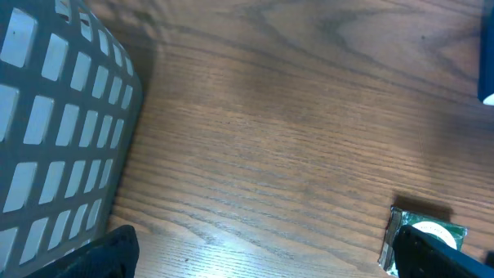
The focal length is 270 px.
Is the small dark green packet on the left or right of the gripper as seen in the photo? -> Right
What's the approach-axis offset to the small dark green packet from the fingertips (centimeters)? -> 11.6 centimetres
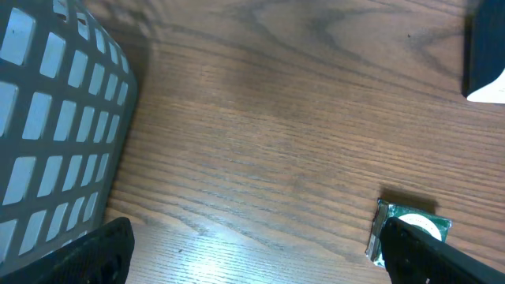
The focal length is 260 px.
Is the small dark green packet on the left or right of the gripper as seen in the photo? -> Right
What's the approach-axis offset to the small dark green packet from the fingertips (centimeters)? -> 11.6 centimetres
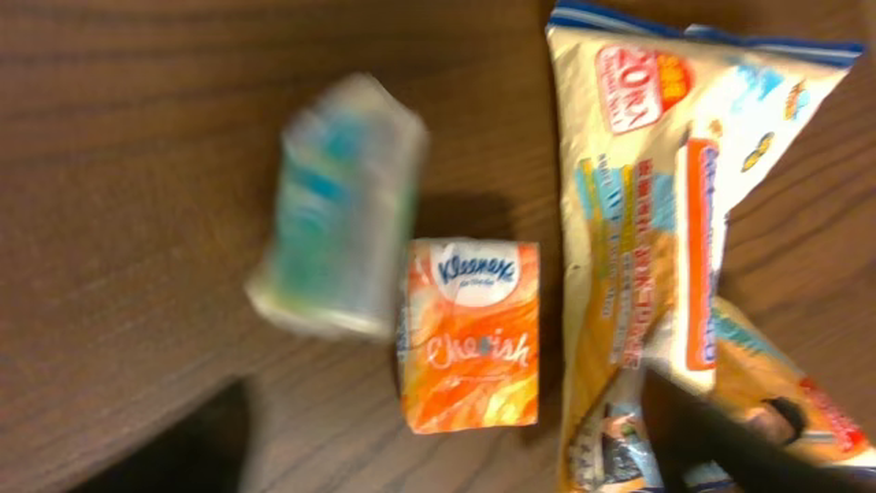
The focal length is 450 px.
Is the crinkly orange-and-white plastic packet at column 470, row 314 on the left or right of the gripper as seen in the photo? -> Right
What's the approach-axis offset to the crinkly orange-and-white plastic packet at column 470, row 314 from the fingertips (centimeters)? -> 7.1 centimetres
